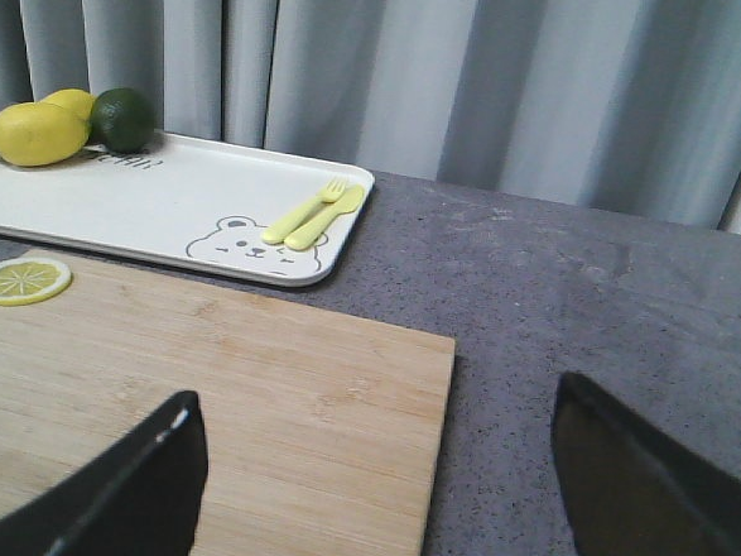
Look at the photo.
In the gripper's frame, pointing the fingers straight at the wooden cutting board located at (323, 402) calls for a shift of 3 centimeters left and 13 centimeters down.
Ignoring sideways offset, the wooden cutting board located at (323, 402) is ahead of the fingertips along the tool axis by 21 centimeters.
